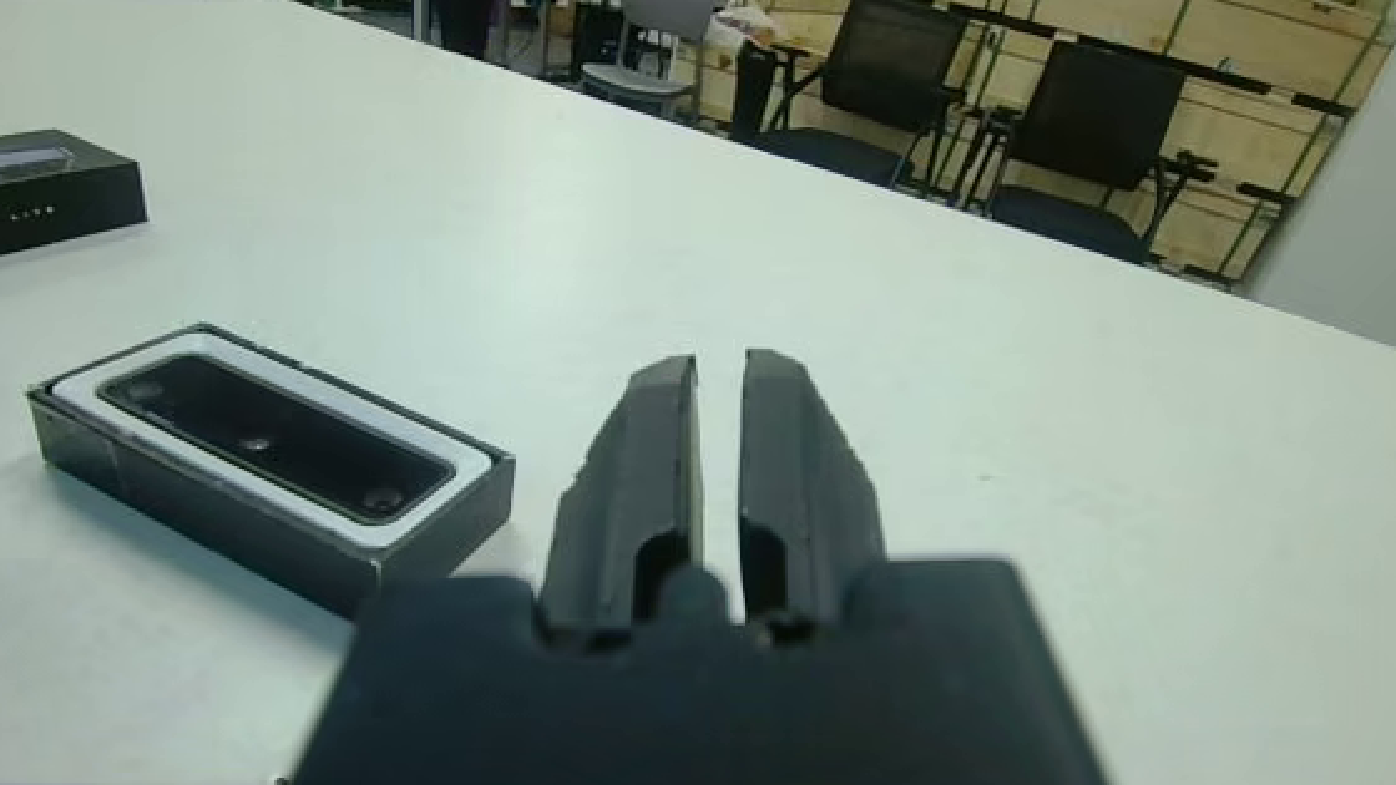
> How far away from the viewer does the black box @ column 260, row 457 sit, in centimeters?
Approx. 17.3 centimeters
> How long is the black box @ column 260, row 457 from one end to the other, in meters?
Approx. 0.110 meters
